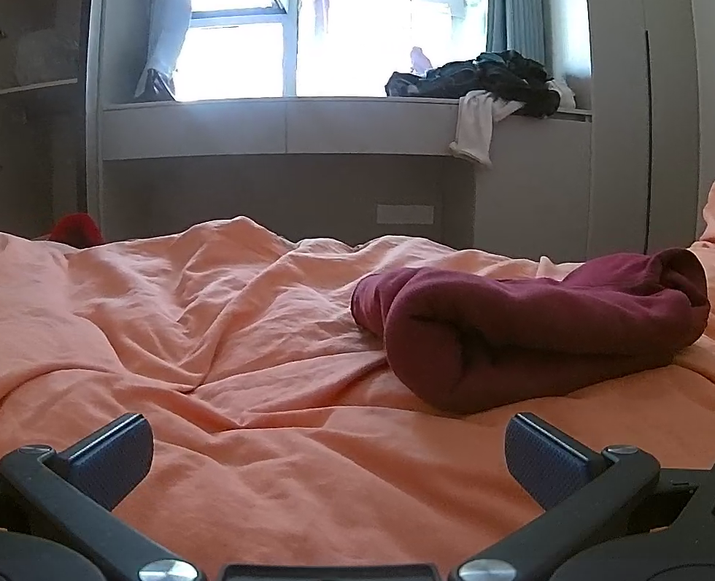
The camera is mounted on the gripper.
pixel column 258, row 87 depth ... 2.41 m
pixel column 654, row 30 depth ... 1.81 m
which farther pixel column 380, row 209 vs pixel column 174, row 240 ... Pixel column 380, row 209
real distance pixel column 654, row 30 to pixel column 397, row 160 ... 1.26 m
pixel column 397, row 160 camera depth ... 2.33 m
